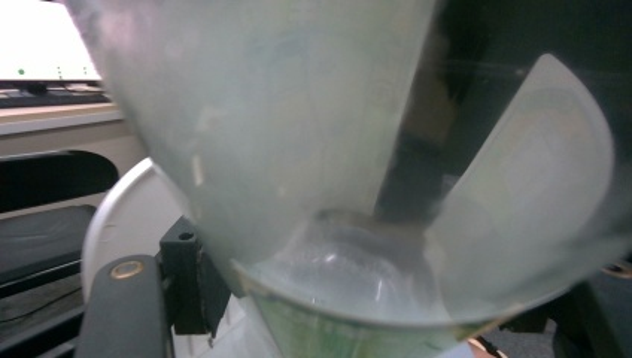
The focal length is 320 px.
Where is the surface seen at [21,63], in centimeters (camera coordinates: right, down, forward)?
(-126.5, -49.8, 138.1)

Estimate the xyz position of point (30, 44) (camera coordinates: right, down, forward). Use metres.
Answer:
(-1.225, -0.580, 1.379)

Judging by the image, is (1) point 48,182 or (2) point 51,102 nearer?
(1) point 48,182

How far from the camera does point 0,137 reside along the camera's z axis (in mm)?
1194

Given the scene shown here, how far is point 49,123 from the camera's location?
129.6 centimetres

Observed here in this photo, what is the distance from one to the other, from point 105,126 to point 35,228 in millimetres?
598

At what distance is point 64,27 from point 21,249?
1044 mm

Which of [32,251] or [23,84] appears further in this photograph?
[23,84]

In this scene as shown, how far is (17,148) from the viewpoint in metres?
1.24

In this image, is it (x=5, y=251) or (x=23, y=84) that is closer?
(x=5, y=251)

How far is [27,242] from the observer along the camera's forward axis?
100.3 centimetres

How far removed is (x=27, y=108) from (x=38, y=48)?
0.991 feet

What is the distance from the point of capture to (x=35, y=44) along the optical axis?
4.560 feet

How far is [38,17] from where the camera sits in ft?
4.50

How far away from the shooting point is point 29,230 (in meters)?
1.06

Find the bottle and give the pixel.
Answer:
(283, 149)

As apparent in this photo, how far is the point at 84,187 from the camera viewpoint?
93.2 cm

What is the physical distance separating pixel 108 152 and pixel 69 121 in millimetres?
235
